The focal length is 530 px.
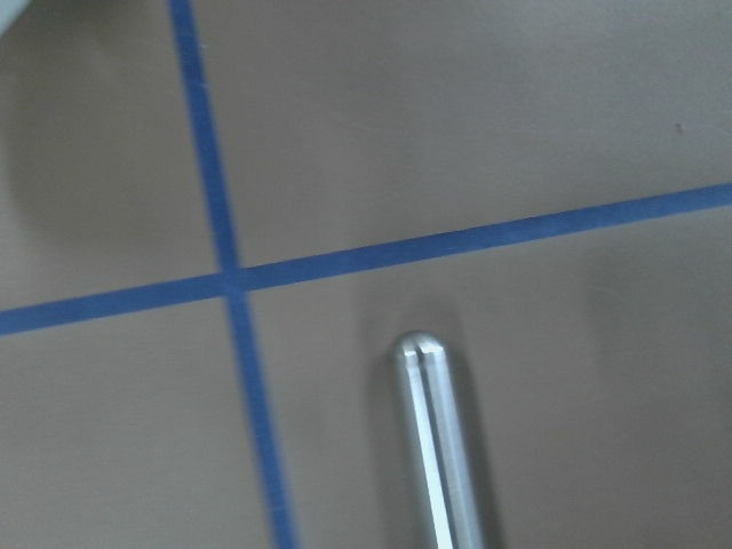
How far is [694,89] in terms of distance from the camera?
23.8cm

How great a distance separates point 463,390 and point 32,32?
9.30 inches

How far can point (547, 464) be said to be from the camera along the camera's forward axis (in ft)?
0.727

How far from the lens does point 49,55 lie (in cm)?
22.3

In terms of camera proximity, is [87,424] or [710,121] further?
[710,121]

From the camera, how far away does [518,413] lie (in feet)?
0.730

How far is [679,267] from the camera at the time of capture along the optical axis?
0.759ft

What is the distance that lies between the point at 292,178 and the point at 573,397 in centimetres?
15.0

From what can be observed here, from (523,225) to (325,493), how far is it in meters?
0.139

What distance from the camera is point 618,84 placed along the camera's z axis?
0.236 meters

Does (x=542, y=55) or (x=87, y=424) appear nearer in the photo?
(x=87, y=424)

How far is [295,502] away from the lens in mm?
214

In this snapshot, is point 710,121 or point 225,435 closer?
point 225,435

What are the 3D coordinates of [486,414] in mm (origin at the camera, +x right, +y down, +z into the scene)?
(50, 57, 222)

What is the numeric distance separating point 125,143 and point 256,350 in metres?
0.103

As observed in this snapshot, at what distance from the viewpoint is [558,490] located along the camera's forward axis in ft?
0.726

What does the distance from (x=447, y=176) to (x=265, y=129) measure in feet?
0.263

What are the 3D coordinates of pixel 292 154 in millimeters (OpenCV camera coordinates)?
(-32, -52, 226)

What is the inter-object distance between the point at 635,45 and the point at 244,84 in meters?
0.174

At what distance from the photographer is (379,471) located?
215 mm

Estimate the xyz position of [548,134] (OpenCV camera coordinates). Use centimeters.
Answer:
(8.0, -6.3, 23.3)
